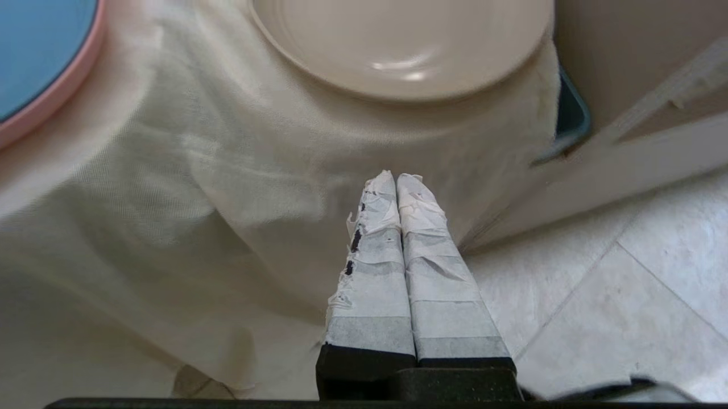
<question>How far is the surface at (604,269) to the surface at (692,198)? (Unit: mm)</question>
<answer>275 millimeters.</answer>
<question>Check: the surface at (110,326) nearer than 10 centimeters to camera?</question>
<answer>No.</answer>
